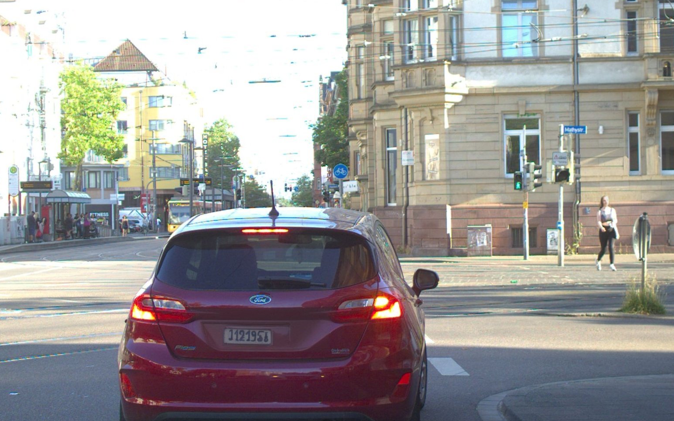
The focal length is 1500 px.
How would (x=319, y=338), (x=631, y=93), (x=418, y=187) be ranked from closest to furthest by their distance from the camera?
(x=319, y=338) < (x=631, y=93) < (x=418, y=187)

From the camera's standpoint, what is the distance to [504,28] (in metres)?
49.4

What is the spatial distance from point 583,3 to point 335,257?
42531mm

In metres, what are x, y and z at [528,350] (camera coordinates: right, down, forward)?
(2.02, 1.47, 15.86)

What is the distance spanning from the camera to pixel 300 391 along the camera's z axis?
7617 millimetres

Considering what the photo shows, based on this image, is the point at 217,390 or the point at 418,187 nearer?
the point at 217,390

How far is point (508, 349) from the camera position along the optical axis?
15.8m

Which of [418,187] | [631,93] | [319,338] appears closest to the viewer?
[319,338]

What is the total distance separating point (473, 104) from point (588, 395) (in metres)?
38.4

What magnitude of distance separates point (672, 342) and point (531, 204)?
3251cm

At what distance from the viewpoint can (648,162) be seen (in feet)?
178

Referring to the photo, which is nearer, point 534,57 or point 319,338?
point 319,338

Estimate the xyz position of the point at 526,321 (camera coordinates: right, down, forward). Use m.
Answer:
(2.41, 1.41, 19.15)

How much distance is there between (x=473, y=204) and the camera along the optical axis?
162ft

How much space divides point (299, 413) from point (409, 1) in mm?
43672

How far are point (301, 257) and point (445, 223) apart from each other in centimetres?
4224

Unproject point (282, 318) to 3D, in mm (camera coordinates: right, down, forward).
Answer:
(-280, 555, 7717)

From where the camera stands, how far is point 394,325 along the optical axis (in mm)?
8614

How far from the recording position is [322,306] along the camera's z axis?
25.3ft

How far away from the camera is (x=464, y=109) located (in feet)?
163

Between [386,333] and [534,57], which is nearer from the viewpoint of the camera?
[386,333]

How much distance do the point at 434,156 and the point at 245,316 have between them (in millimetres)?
42911

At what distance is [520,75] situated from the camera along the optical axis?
162 ft
